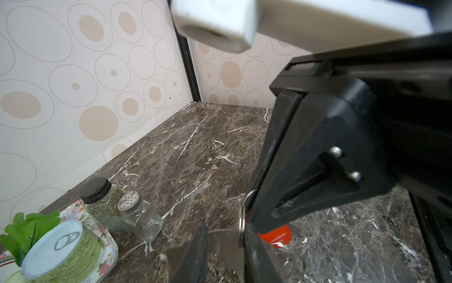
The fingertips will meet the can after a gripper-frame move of 9 inches left, 6 inches down and 3 inches forward.
